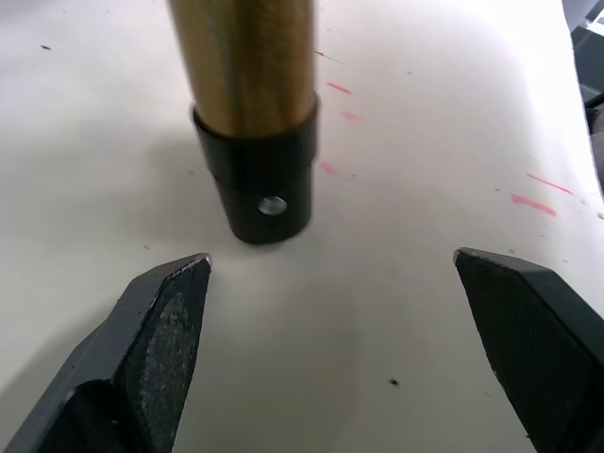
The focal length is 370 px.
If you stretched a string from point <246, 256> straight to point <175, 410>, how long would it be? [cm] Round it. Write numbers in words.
five centimetres
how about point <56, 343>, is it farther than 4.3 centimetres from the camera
yes
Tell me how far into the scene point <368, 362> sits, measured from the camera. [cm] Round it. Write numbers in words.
nine centimetres
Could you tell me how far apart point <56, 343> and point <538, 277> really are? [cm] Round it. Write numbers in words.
eleven centimetres
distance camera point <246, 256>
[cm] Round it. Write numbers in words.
eleven centimetres
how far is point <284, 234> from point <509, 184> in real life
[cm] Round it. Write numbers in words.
ten centimetres
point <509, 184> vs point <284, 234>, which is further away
point <509, 184>
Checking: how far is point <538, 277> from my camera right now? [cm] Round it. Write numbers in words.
seven centimetres
